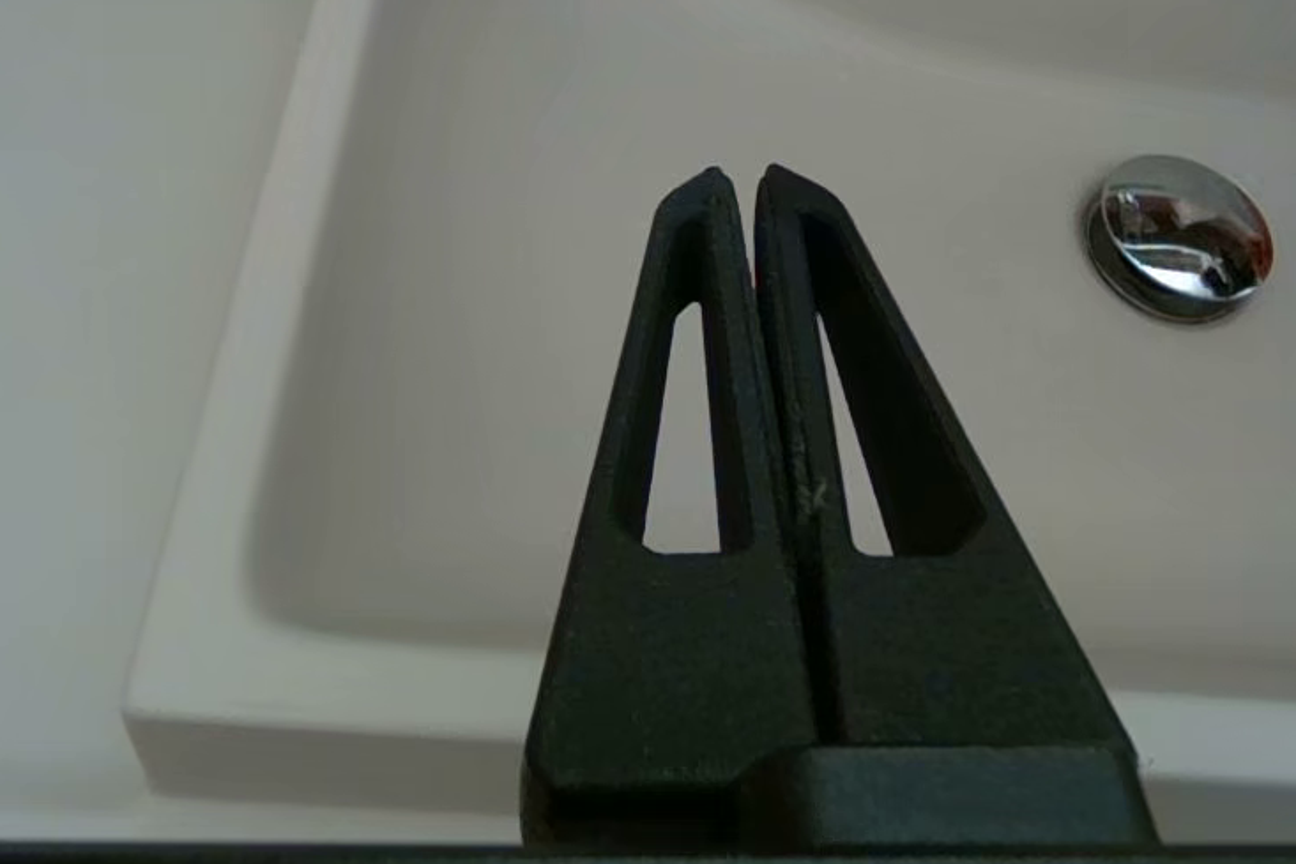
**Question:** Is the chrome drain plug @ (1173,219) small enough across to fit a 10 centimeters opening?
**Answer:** yep

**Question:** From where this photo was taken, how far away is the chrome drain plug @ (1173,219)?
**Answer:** 44.0 centimeters

